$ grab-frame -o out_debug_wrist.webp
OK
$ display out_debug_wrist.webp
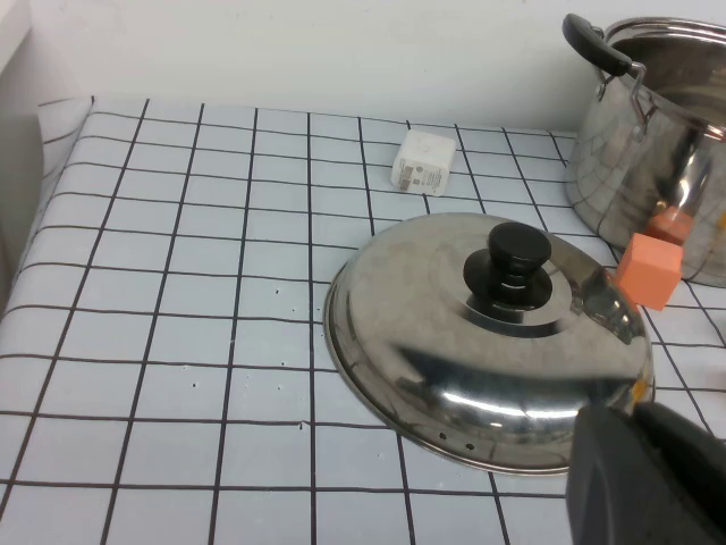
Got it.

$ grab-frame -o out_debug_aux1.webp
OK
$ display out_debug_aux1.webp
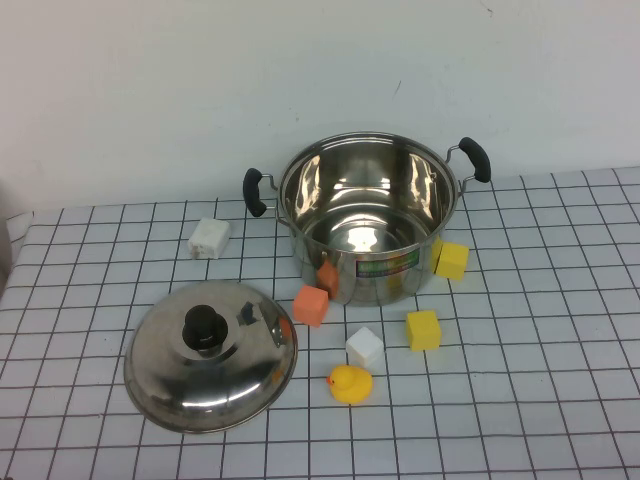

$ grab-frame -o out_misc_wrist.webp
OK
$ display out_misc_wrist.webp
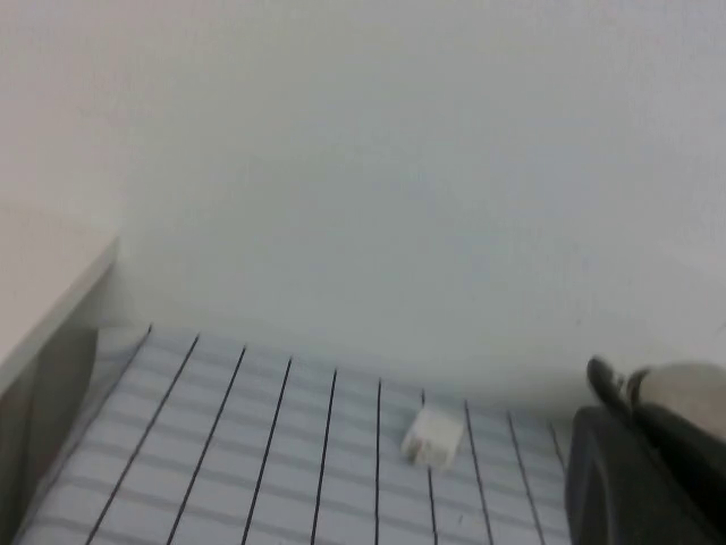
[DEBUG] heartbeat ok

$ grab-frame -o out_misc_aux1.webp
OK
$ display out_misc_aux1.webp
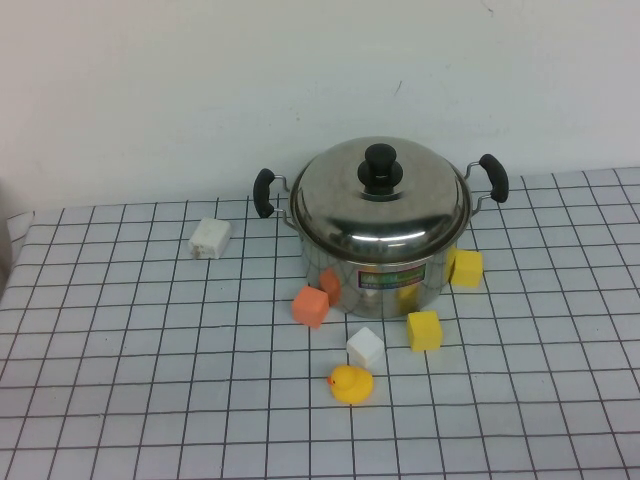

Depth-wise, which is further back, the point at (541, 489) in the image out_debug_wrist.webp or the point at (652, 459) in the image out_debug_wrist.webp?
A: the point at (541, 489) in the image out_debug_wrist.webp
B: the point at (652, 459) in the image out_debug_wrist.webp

A

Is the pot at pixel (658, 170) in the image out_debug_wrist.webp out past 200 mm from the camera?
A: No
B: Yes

B

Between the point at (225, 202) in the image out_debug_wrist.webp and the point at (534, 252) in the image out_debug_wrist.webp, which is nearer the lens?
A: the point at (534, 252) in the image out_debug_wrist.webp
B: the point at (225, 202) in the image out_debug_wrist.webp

A

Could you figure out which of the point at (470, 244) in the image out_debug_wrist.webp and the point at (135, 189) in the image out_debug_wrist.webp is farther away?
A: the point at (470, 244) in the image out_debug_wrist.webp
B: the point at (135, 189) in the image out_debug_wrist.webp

B

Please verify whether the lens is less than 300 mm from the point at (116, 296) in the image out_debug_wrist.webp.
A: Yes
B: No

B

